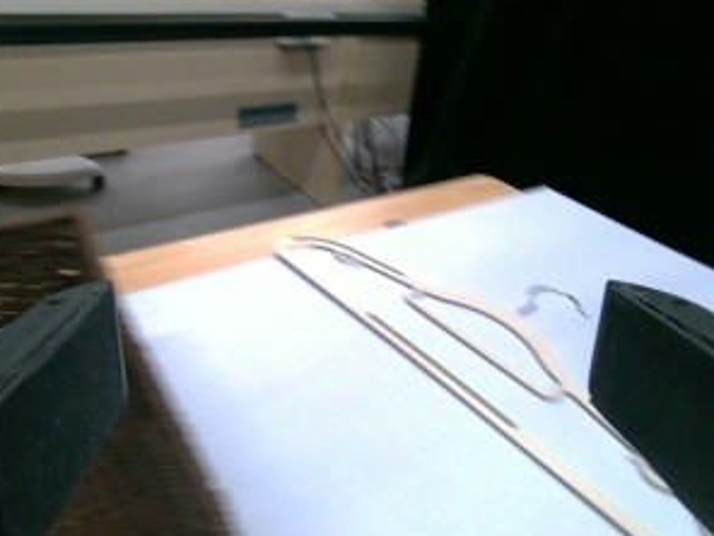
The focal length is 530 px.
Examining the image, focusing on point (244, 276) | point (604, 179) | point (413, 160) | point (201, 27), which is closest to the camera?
point (244, 276)

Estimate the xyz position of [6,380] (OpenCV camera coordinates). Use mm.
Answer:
(-43, 14, 59)

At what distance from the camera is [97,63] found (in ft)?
4.130

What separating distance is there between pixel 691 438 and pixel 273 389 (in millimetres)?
325

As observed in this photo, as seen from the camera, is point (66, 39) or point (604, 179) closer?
point (66, 39)

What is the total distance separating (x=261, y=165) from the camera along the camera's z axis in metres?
2.183

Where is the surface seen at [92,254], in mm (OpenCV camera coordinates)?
(-150, -8, 282)

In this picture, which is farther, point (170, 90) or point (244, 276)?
point (170, 90)

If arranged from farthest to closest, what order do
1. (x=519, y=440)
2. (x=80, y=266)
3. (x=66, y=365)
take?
(x=519, y=440), (x=80, y=266), (x=66, y=365)

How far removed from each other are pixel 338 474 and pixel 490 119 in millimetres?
1300

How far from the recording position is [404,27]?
1.407m

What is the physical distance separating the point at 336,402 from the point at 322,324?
0.086 m

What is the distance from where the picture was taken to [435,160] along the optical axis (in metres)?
1.593

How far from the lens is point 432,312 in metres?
0.485

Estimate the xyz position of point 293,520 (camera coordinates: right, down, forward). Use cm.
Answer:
(-3.7, 14.5, 29.6)

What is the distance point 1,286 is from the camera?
0.308 metres

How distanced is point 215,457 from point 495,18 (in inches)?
52.96

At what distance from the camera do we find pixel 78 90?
4.149 feet

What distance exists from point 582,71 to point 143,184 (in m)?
1.484

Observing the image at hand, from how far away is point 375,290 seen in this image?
0.501 metres

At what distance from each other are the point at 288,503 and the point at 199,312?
0.190 meters

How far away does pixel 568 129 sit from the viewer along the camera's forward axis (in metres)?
1.249

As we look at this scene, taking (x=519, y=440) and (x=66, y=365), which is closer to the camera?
(x=66, y=365)
